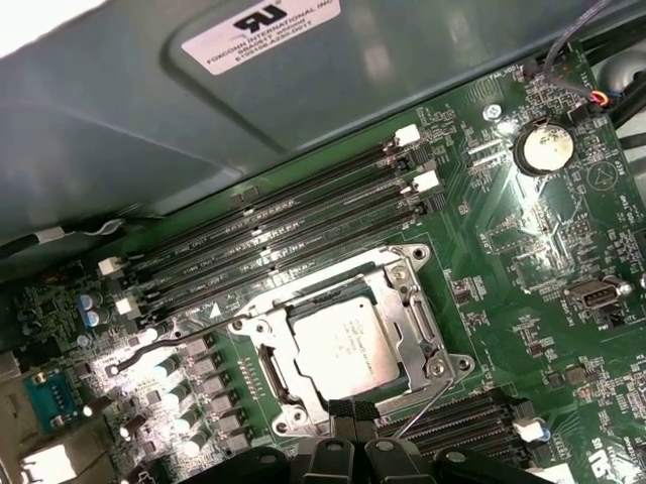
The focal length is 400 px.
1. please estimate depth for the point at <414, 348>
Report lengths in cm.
18.1 centimetres
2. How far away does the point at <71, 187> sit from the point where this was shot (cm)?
12.3 centimetres
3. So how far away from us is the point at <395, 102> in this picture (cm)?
17.2 centimetres
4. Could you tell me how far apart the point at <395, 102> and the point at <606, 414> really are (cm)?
17.0 centimetres
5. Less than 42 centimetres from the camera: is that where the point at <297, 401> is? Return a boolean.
true
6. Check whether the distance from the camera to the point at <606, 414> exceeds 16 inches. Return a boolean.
false
